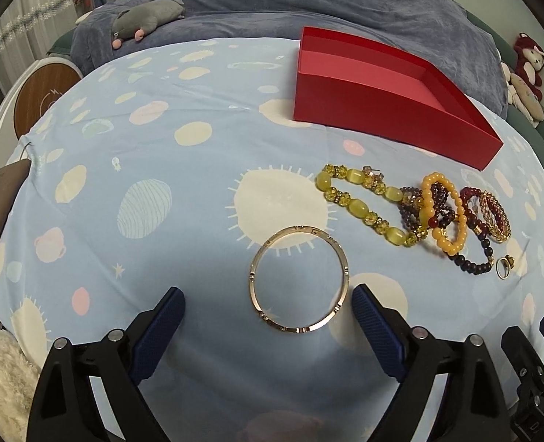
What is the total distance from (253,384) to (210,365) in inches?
0.94

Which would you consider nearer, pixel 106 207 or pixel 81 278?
pixel 81 278

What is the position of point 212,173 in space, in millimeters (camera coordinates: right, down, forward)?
(-42, -34, 156)

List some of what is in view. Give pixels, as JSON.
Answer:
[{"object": "gold bangle", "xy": [298, 279]}]

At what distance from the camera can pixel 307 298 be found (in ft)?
0.377

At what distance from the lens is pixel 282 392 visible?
0.089 m

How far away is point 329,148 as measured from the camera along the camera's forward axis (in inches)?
6.79

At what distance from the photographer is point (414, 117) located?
0.157 meters

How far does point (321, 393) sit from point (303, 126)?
19.7 cm

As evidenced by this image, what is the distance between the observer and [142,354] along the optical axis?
0.205 feet

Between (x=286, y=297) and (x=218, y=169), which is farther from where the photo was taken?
(x=218, y=169)

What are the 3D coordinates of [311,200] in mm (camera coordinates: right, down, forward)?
(26, -13, 147)

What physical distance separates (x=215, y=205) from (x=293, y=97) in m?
0.153

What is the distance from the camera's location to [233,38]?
1.169 ft

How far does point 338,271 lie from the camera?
0.403 ft

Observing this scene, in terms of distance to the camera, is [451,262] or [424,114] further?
[424,114]

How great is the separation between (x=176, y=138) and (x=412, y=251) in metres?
0.205

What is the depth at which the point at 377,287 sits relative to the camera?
118 mm
